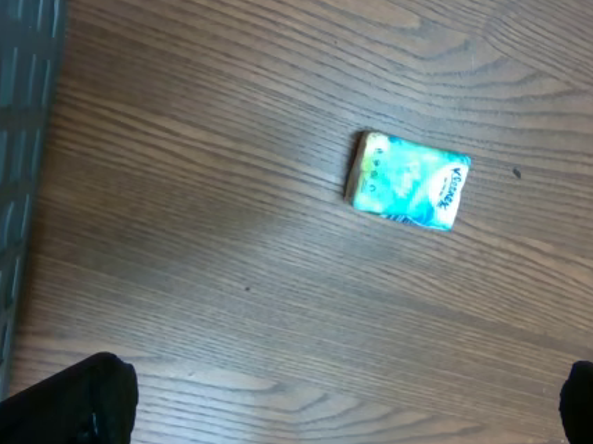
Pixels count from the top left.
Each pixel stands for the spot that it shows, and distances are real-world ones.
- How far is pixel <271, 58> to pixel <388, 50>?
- 3 inches
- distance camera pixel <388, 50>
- 12 inches
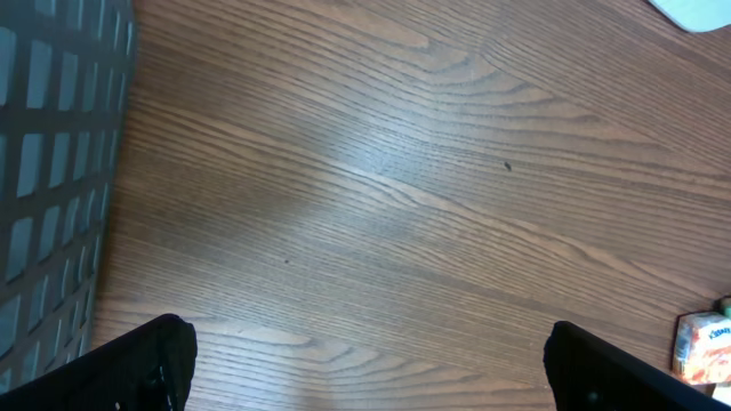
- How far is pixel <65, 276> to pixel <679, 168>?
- 21 inches
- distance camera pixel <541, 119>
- 14 inches
